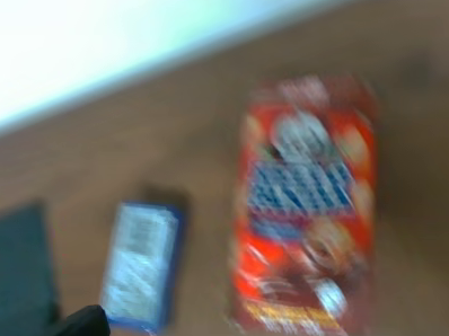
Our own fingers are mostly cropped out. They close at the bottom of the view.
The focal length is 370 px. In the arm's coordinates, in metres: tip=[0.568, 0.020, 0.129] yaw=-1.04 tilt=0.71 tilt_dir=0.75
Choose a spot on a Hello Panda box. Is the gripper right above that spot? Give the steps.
Hello Panda box: pixel (301, 247)
Spot straight below the gripper: (313, 316)
Gap right in the image ≈ -0.006 m
Gap up in the image ≈ 0.034 m
Image right, in the arm's axes = (cos(yaw), sin(yaw)) = (cos(-1.04), sin(-1.04)) = (0.506, -0.862)
Image up, in the arm's axes = (-sin(yaw), cos(yaw)) = (0.862, 0.506)
Move = gap right · image right + gap up · image up = -0.006 · (0.506, -0.862) + 0.034 · (0.862, 0.506) = (0.026, 0.022) m
Goal = tip + move = (0.568, 0.020) + (0.026, 0.022) = (0.594, 0.042) m
Length of the move = √(0.026² + 0.022²) = 0.034 m
Lined up (within 0.02 m)? 0.034 ≥ 0.02, so no
